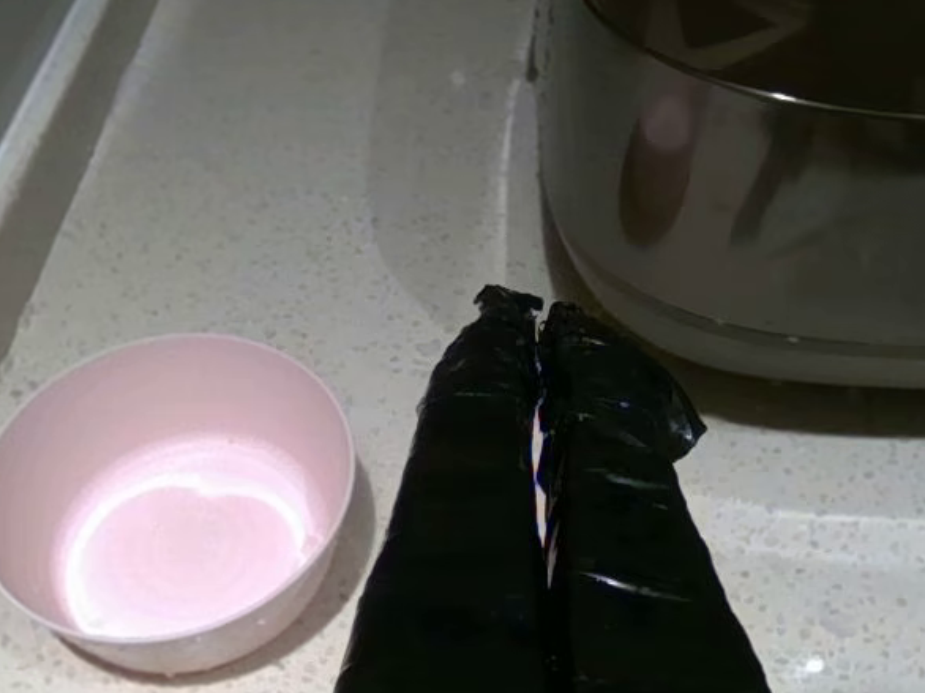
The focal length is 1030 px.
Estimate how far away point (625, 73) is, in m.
0.29
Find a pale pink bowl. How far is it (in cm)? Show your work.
Pixel: (171, 466)
Edge pixels: (106, 659), (217, 335)
Size in pixels = sqrt((217 - 106)^2 + (659 - 335)^2) = 342 px
Real size: about 11.6 cm
Distance from the camera = focal length * real size / size in pixels = 1030 * 11.6 / 342 = 34.9 cm
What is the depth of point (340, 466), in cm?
34.0
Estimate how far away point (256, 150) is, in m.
0.49
